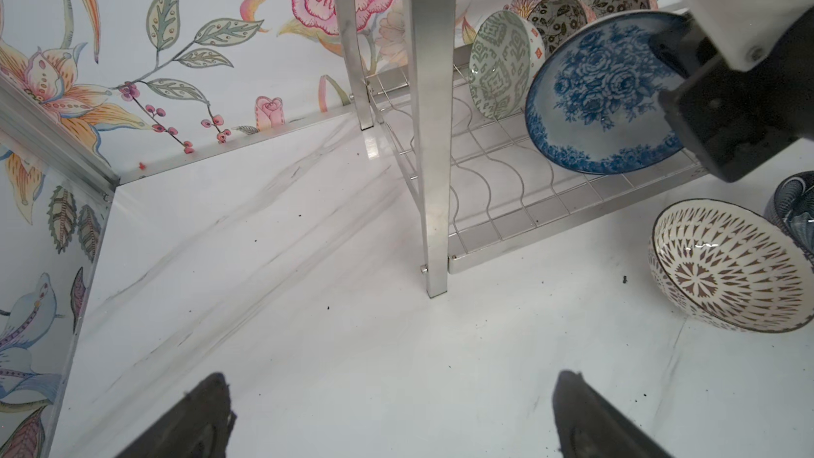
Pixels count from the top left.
Operator: Does dragging the blue bowl seen at 598,95 leftward take it away from the middle of the image?
Options: no | yes
Robot: no
Operator: If you stood in front of the camera, facing it, which way, right or left, would you turn your head to look straight at the blue bowl seen at 598,95?
Options: left | right
Robot: left
